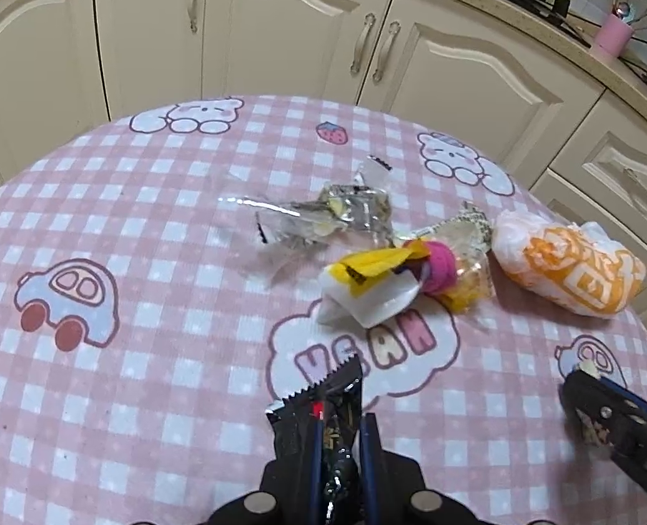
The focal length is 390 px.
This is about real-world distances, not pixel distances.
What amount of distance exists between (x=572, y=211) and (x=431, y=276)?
736 millimetres

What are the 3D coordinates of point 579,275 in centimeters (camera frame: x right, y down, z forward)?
(13.5, 0.1, 17.2)

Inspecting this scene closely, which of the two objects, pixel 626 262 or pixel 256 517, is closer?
pixel 256 517

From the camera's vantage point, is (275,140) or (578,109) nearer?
(275,140)

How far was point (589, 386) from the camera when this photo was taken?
145 mm

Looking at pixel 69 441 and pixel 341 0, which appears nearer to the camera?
pixel 69 441

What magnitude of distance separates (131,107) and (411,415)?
1.212 meters

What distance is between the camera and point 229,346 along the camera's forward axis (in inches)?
6.24

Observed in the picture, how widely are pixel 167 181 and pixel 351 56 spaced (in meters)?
0.626

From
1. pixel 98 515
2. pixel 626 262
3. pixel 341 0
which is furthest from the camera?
pixel 341 0

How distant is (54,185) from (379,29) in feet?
2.096

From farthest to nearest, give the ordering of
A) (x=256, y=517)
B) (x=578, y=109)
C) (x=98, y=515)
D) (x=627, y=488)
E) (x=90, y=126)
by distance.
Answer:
(x=90, y=126)
(x=578, y=109)
(x=627, y=488)
(x=98, y=515)
(x=256, y=517)

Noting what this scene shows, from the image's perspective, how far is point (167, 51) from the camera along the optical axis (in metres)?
0.826

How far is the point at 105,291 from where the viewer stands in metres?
0.162

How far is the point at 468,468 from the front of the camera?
0.470 feet

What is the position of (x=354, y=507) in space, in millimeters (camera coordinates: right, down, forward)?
(8, 64, 86)

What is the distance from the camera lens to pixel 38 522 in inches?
3.76

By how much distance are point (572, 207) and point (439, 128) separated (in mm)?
327

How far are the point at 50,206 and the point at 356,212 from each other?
0.177 metres

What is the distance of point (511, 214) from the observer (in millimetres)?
193

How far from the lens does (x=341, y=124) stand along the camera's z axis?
0.874ft

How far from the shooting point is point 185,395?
0.143 meters

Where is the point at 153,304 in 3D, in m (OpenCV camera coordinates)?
(-0.078, 0.017, 0.163)
